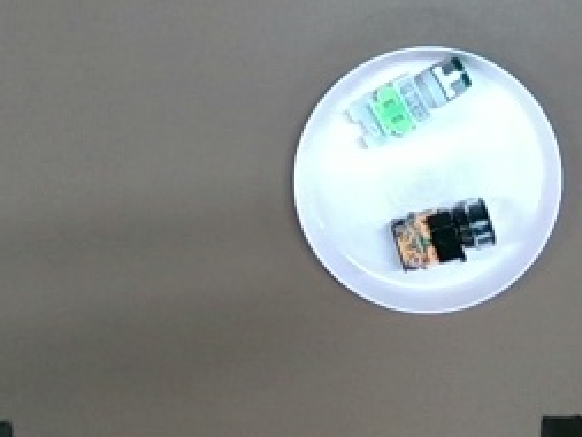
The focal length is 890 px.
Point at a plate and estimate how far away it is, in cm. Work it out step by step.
Pixel: (486, 143)
Endpoints: (295, 179), (560, 179)
Size in pixels = 560 − 295 = 265 px
Real size ≈ 18.2 cm
Depth = focal length × real size / size in pixels = 890 × 18.2 / 265 = 61.1 cm
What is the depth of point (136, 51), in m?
0.624
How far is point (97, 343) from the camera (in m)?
0.634
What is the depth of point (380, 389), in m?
0.635
